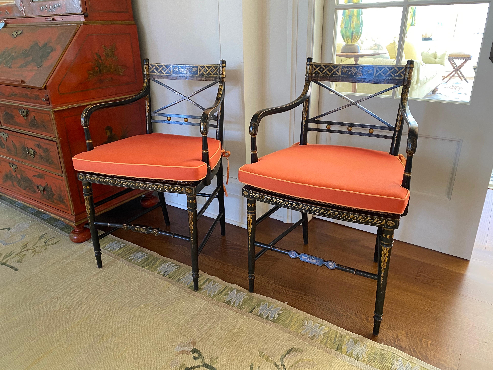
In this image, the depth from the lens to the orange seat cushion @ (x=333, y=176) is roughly 1.32 m.
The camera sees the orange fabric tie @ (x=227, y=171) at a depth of 1.68 m.
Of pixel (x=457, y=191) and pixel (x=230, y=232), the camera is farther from pixel (x=230, y=232).
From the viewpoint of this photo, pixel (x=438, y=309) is 1.50 m away.
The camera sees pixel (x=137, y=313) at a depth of 1.50 m.
